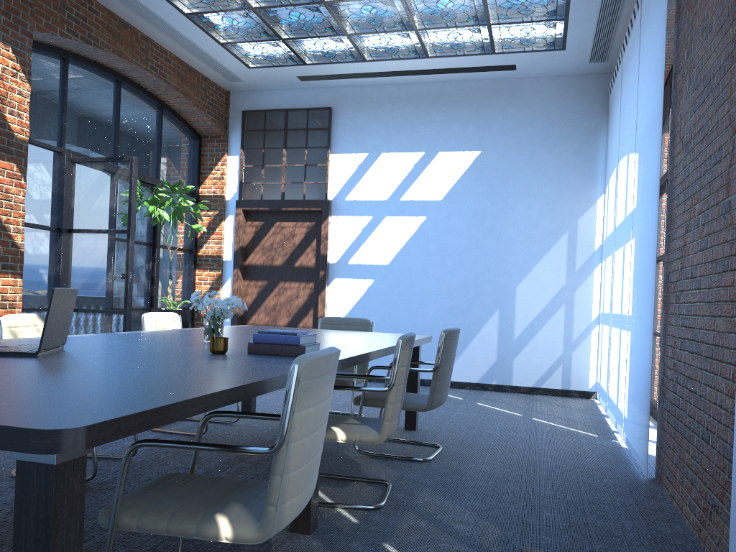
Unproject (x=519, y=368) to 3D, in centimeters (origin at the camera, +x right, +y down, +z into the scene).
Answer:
(191, 85, 805)

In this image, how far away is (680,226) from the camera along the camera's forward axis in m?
3.78

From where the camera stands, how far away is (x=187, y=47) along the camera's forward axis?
753 centimetres

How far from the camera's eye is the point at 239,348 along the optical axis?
11.0 ft

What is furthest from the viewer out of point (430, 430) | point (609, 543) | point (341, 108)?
point (341, 108)

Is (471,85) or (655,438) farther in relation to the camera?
(471,85)

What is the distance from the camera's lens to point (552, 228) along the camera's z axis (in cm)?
797

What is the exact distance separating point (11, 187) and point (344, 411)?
3.58 m

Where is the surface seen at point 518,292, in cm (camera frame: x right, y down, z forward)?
(191, -11, 807)

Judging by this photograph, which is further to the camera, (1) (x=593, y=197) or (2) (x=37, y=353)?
(1) (x=593, y=197)

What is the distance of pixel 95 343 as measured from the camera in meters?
3.32

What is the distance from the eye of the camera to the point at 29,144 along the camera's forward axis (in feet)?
20.5

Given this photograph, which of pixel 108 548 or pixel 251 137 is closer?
pixel 108 548

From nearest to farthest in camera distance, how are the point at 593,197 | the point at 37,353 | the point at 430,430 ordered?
the point at 37,353, the point at 430,430, the point at 593,197

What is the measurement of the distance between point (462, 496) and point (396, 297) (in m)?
4.99

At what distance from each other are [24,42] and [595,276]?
21.4 ft

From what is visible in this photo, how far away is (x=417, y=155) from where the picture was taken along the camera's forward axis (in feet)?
27.7

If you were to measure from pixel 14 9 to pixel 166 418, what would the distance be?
535 centimetres

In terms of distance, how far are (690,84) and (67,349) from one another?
3630 millimetres

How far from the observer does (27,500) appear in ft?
4.49

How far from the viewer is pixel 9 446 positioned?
1.28 m

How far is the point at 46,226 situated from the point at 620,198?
5710 mm

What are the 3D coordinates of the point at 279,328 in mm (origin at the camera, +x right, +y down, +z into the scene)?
(-783, 242, 5617)
